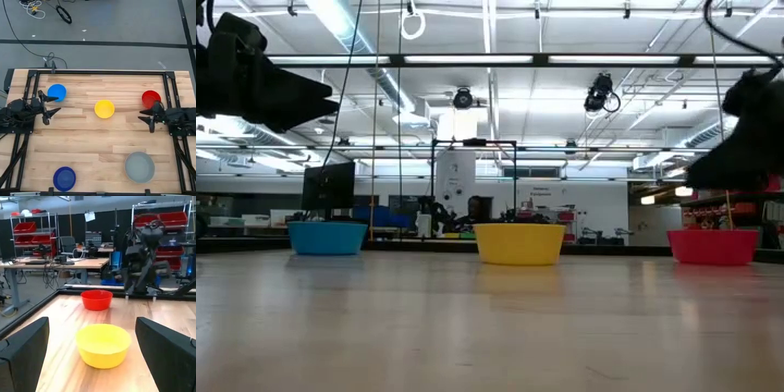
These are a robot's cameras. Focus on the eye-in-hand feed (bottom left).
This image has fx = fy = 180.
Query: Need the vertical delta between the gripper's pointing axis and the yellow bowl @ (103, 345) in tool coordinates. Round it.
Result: down: 19 cm
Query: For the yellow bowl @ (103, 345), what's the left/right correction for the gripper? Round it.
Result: right: 5 cm
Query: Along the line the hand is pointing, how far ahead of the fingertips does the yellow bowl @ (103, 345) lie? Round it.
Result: about 24 cm
